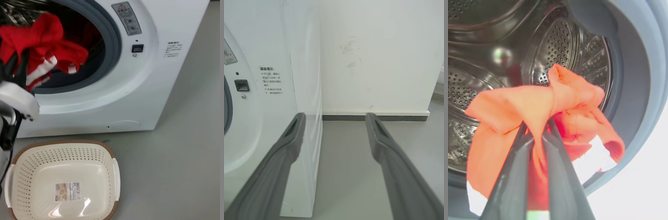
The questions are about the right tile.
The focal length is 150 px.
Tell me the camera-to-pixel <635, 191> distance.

30.7 cm

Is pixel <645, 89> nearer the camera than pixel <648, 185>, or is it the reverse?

pixel <645, 89>

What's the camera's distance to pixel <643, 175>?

29.0 cm

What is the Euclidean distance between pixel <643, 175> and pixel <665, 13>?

26.5 cm

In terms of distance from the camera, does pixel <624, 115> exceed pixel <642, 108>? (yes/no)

yes

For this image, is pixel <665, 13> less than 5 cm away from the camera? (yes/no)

no

